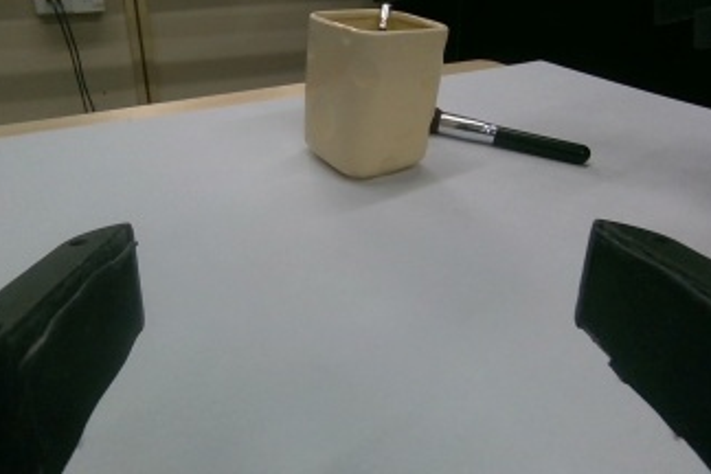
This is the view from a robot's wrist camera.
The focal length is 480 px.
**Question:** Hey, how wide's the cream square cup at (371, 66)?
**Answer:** 9.6 centimeters

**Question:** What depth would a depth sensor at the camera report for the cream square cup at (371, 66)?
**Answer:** 30.9 centimeters

